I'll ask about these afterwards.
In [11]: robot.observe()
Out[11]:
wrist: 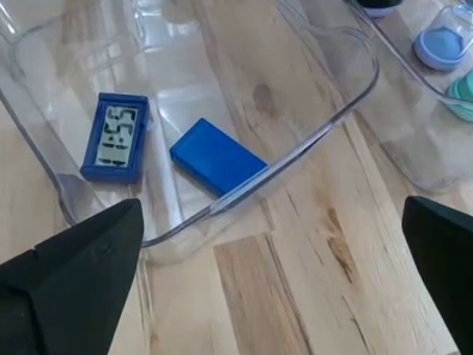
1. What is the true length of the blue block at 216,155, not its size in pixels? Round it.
Maybe 5 cm.
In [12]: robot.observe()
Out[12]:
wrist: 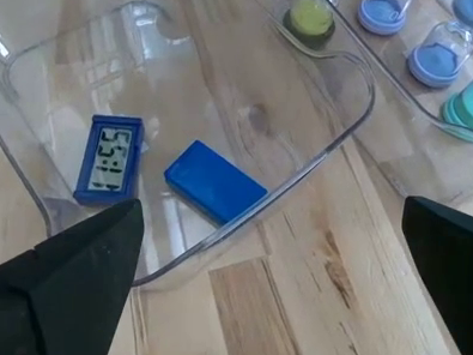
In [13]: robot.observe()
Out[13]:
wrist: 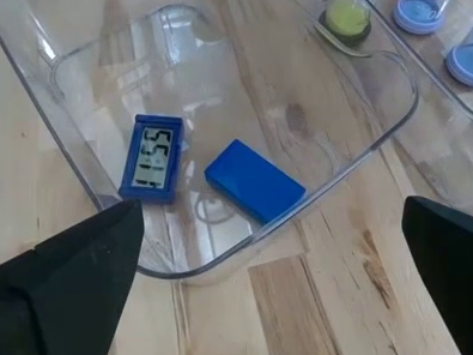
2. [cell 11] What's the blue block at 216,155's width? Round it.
Roughly 4 cm.
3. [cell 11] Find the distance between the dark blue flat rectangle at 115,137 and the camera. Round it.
That's 26 cm.
